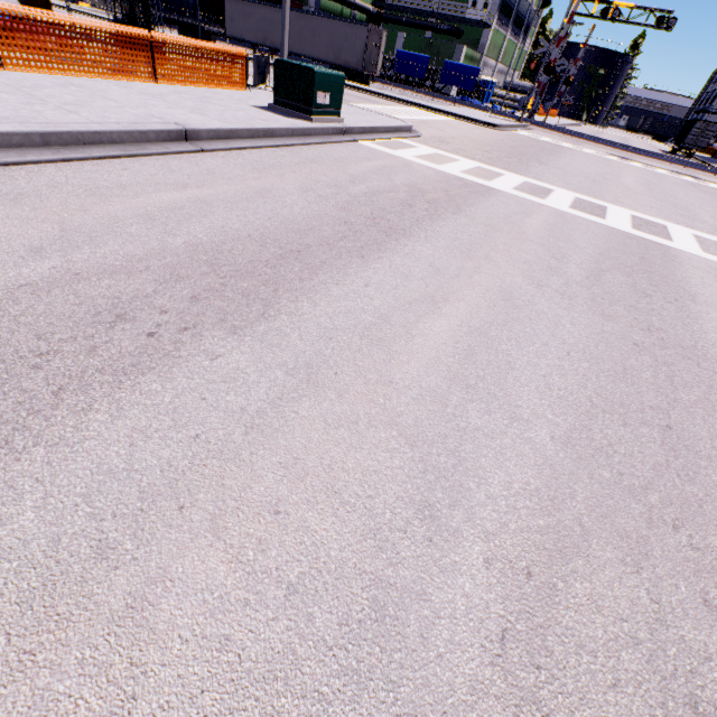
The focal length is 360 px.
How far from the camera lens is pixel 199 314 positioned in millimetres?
2816

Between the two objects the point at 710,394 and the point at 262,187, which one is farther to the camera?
the point at 262,187

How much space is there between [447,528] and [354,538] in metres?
0.50

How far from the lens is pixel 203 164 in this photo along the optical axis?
19.0 feet

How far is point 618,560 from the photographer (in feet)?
6.20

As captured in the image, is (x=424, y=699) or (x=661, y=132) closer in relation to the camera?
(x=424, y=699)

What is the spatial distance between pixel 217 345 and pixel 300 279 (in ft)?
4.11

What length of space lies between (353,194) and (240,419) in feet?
16.6

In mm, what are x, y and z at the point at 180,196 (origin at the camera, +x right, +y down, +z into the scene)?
(-2262, -2062, 4566)

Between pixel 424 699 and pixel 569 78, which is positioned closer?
pixel 424 699

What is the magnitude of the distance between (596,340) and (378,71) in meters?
34.3

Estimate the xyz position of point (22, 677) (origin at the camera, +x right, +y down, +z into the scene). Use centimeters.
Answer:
(-111, 105, 118)

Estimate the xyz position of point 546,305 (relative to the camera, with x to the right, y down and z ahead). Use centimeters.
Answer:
(216, -61, 412)

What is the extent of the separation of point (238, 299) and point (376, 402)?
1.54 m

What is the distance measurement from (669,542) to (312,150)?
343 inches

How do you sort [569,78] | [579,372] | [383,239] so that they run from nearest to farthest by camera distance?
[579,372]
[383,239]
[569,78]

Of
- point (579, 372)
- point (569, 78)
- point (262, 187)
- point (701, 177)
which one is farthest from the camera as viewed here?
point (569, 78)

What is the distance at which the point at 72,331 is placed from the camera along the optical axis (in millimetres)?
2420

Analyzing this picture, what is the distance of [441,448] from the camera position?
2242 mm

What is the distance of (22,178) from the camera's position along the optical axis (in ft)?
13.5

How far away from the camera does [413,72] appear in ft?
128

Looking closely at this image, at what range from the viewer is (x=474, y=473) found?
7.04 feet

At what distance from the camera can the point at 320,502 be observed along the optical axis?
183cm
